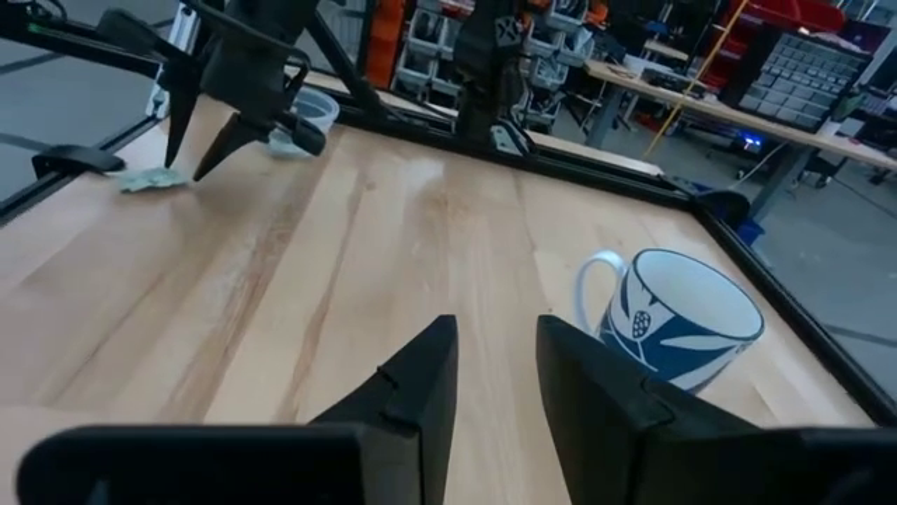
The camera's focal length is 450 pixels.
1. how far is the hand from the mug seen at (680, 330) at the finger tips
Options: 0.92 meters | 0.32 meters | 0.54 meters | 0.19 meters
0.19 meters
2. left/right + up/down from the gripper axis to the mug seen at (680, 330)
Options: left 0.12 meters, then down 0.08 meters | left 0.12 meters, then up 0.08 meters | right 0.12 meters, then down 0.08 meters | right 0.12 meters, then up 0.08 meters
right 0.12 meters, then down 0.08 meters
